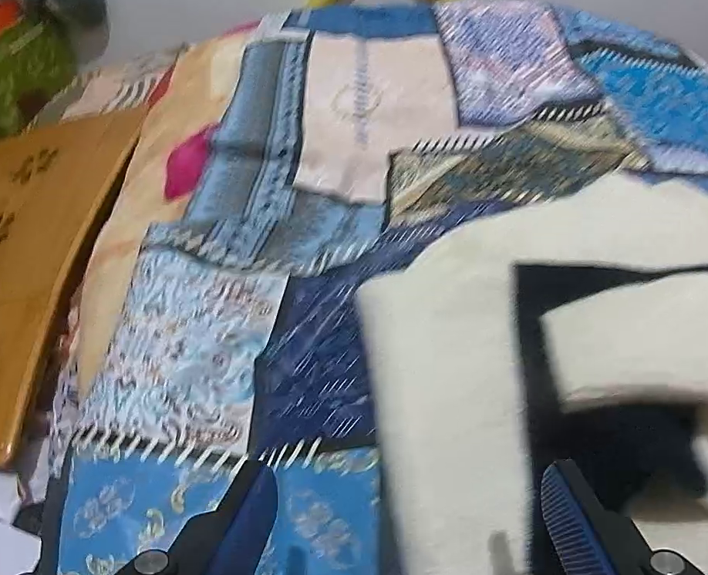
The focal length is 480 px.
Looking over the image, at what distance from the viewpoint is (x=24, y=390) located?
1.081 ft

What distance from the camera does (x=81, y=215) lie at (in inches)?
18.13

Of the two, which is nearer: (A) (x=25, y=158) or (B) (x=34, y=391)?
(B) (x=34, y=391)

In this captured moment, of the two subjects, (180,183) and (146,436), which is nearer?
(146,436)

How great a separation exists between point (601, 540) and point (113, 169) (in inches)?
23.13

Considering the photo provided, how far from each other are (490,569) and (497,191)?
31.7 cm

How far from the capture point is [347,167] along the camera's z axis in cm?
44.6

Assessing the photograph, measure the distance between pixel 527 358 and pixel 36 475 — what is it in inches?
15.88

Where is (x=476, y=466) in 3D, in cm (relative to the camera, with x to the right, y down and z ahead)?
(4.7, 6.9, 17.0)

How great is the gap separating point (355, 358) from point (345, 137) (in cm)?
30.3

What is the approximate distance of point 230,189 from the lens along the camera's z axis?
0.415 m

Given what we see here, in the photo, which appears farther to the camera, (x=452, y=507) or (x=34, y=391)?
(x=34, y=391)

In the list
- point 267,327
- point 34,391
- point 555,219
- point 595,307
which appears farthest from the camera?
point 34,391

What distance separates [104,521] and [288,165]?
335mm

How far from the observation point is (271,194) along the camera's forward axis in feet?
1.370

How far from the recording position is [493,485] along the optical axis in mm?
165

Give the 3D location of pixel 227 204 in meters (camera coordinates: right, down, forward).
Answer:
(-0.112, -0.074, 0.404)

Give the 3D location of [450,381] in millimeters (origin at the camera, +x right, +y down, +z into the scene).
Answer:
(41, 40, 195)

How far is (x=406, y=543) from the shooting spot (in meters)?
0.155

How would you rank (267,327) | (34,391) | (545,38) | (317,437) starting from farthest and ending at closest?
(545,38), (34,391), (267,327), (317,437)

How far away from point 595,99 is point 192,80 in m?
0.477

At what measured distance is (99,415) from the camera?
0.239m

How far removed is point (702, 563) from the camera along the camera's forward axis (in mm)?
118
